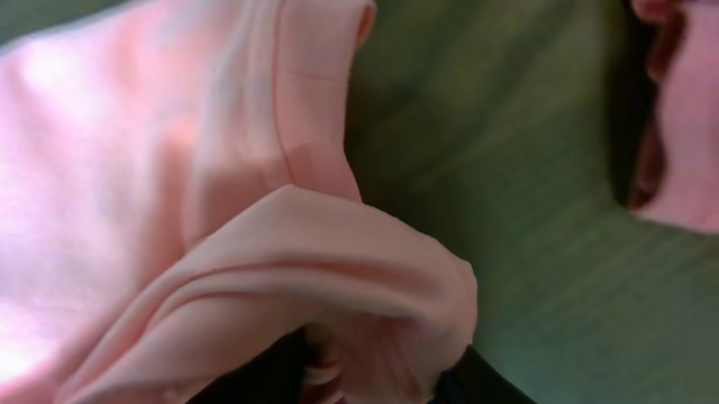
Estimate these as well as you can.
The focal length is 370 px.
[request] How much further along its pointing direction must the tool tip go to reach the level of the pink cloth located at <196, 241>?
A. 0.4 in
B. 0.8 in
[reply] A.
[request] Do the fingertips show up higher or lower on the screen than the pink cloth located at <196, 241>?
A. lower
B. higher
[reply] A.
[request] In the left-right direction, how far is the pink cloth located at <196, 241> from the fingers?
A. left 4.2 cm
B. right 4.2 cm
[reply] A.
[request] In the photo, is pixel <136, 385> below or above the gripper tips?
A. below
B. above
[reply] A.
